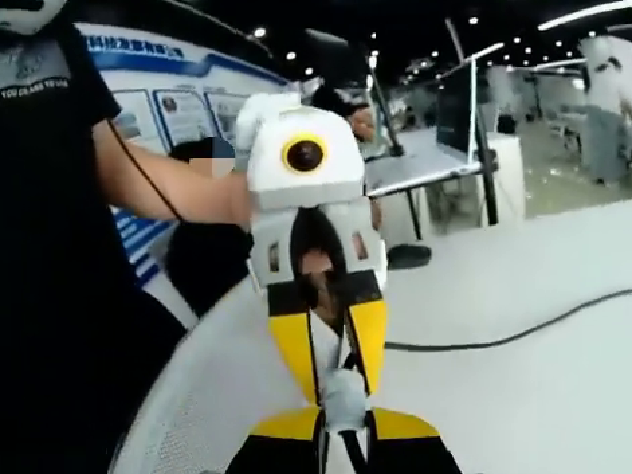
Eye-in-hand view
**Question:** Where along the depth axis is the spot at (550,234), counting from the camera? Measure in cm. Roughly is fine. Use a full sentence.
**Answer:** The spot at (550,234) appears at a camera distance of 46 cm.

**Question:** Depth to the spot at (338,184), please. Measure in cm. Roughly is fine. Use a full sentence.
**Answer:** In camera coordinates, the spot at (338,184) has a depth of 18 cm.

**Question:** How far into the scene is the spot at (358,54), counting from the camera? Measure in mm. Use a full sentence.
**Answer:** The spot at (358,54) sits 1349 mm from the camera.

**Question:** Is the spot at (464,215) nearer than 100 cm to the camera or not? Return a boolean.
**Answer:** False

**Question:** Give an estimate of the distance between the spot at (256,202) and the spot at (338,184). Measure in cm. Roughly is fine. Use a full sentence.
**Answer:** Between the spot at (256,202) and the spot at (338,184), the distance is 5 cm.

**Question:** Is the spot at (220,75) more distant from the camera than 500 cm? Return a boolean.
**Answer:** False

